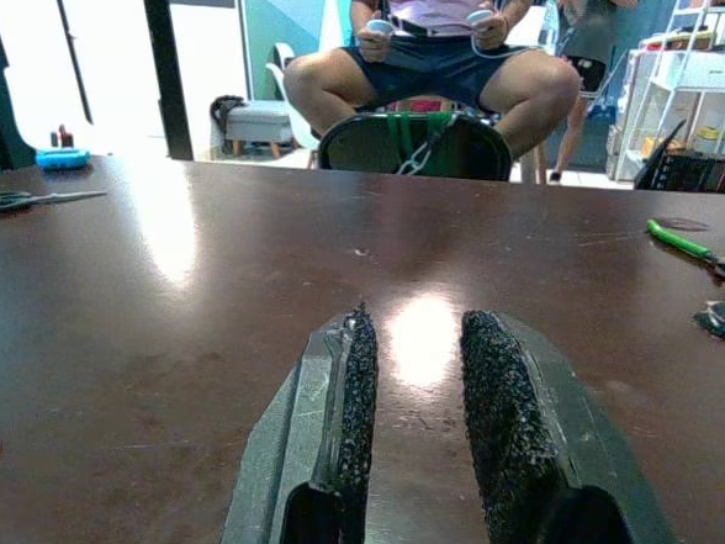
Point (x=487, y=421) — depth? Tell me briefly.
Measured from the camera, point (x=487, y=421) is 89 mm away.
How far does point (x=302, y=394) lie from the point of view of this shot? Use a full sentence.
The distance from the camera to point (x=302, y=394) comes out to 79 mm.
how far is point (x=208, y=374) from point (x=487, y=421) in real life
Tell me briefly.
Point (x=487, y=421) and point (x=208, y=374) are 236 mm apart.
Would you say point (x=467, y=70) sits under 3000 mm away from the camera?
Yes.
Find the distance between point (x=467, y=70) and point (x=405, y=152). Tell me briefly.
The 3D distance between point (x=467, y=70) and point (x=405, y=152) comes to 395 mm.
